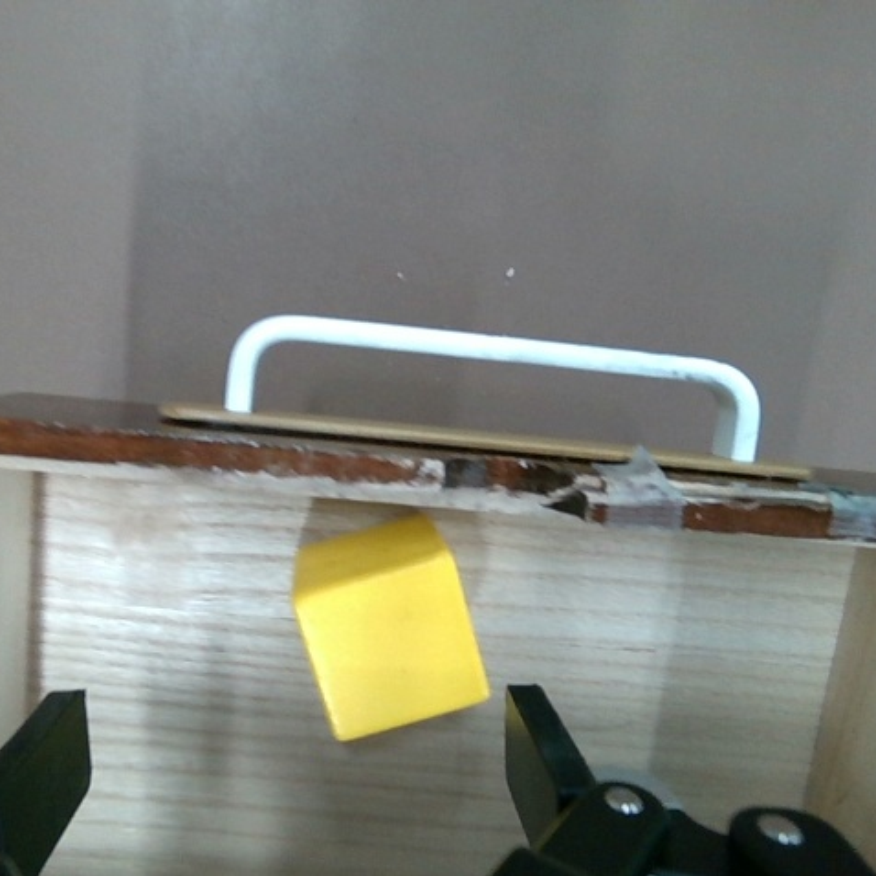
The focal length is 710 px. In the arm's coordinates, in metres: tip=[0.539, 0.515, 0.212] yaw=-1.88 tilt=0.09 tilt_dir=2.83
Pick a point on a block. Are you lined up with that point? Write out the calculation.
Block: at (391, 629)
Going straight down, the gripper lands at: (304, 620)
Gap right in the picture: about 0.025 m
Gap up in the picture: about -0.003 m
Picture right, in the arm's axes = (cos(yaw), sin(yaw)) = (cos(-1.88), sin(-1.88)) = (-0.304, -0.953)
Picture up, in the arm's axes = (-sin(yaw), cos(yaw)) = (0.953, -0.304)
Move = gap right * picture right + gap up * picture up = 0.025 * (-0.304, -0.953) + (-0.003) * (0.953, -0.304) = (-0.010, -0.023) m
Goal = tip + move = (0.539, 0.515) + (-0.010, -0.023) = (0.529, 0.492) m
Distance to move = sqrt((-0.010)^2 + (-0.023)^2) = 0.025 m
Lined up (within 0.02 m)? 0.025 >= 0.02, so no
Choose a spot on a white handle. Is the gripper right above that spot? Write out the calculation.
White handle: at (486, 349)
Going straight down, the gripper lands at: (304, 620)
Gap right in the picture: about 0.056 m
Gap up in the picture: about 0.075 m
Picture right, in the arm's axes = (cos(yaw), sin(yaw)) = (cos(-1.88), sin(-1.88)) = (-0.304, -0.953)
Picture up, in the arm's axes = (-sin(yaw), cos(yaw)) = (0.953, -0.304)
Move = gap right * picture right + gap up * picture up = 0.056 * (-0.304, -0.953) + 0.075 * (0.953, -0.304) = (0.054, -0.076) m
Goal = tip + move = (0.539, 0.515) + (0.054, -0.076) = (0.593, 0.439) m
Distance to move = sqrt(0.054^2 + (-0.076)^2) = 0.093 m
Lined up (within 0.02 m)? 0.093 >= 0.02, so no
